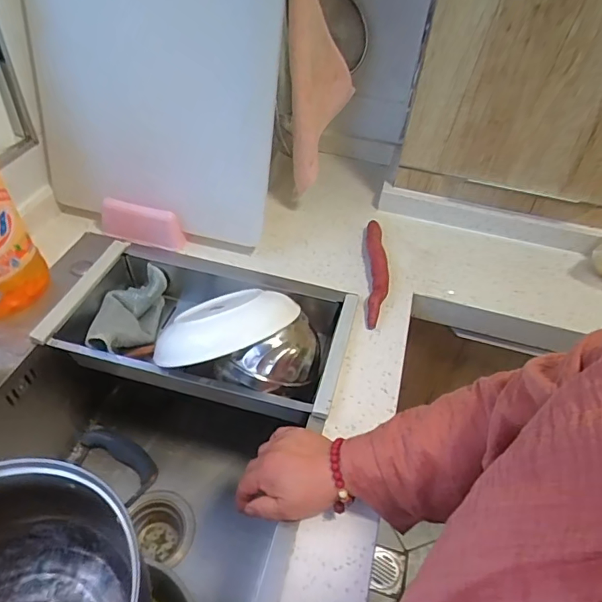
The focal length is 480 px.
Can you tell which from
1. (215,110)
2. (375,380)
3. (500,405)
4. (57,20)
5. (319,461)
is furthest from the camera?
(215,110)

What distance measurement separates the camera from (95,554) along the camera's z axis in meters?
0.497

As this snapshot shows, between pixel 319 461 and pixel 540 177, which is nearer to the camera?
pixel 319 461

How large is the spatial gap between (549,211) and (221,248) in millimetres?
551

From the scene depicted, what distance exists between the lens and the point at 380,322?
0.667 meters

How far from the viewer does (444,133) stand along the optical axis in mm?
777

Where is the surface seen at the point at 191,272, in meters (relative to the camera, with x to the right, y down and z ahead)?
(-0.163, -0.043, 0.720)

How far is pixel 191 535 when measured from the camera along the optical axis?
649 mm

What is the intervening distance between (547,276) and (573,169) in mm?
171

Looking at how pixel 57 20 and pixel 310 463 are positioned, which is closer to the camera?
pixel 310 463

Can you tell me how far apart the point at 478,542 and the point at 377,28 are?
0.974m

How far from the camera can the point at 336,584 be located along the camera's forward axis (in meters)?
0.431

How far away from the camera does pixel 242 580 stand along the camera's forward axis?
2.006ft

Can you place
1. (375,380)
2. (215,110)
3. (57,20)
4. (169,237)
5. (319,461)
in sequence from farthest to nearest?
(215,110) > (57,20) > (169,237) > (375,380) > (319,461)

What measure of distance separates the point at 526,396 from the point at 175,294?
0.549m

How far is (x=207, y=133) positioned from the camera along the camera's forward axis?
1.130m

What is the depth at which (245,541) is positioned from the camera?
2.105 ft

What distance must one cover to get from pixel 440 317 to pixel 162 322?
42.8cm

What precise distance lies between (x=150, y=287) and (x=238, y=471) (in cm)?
30.5

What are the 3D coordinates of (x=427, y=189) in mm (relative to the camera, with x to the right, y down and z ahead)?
(224, -198, 851)

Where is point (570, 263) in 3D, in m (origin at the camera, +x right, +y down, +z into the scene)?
(0.453, -0.064, 0.809)

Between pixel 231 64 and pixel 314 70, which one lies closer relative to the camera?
pixel 314 70

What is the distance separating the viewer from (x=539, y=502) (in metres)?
0.271
